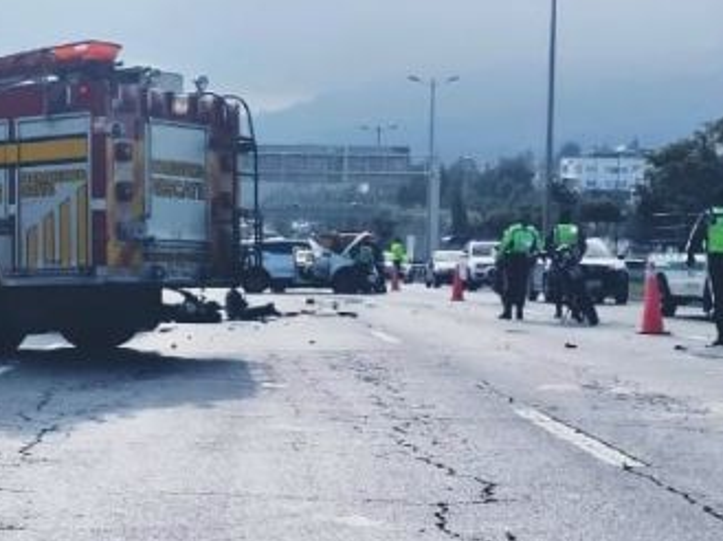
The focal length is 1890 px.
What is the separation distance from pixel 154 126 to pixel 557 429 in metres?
7.94

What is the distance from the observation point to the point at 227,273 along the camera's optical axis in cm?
2045

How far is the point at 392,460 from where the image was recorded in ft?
34.9

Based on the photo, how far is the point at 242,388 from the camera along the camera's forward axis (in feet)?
52.0

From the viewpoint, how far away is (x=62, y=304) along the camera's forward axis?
19.1 metres

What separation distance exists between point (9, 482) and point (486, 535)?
8.90 feet

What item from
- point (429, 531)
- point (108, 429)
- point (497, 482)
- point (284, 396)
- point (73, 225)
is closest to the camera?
point (429, 531)

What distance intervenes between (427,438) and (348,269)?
1613 inches

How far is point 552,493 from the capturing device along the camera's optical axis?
30.8ft

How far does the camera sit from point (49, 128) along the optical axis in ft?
61.6

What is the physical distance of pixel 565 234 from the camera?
29.5 m

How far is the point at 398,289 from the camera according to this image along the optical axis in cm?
5874

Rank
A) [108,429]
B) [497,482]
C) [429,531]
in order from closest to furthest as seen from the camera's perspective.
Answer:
[429,531], [497,482], [108,429]

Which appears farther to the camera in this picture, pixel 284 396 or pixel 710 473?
pixel 284 396

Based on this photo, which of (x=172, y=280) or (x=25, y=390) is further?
(x=172, y=280)

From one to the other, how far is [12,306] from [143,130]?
2273 mm

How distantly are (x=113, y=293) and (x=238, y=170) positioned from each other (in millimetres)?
2433

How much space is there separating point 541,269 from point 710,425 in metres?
31.2

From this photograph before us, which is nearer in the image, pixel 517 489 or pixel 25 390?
pixel 517 489

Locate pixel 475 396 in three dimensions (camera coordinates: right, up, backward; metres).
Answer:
(0.89, -0.99, -15.01)

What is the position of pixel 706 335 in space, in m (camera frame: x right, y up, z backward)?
(4.56, -0.86, -25.46)

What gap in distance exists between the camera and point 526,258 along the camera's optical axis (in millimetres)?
30838

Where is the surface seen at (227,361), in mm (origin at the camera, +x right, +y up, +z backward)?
(-1374, -935, -19350)
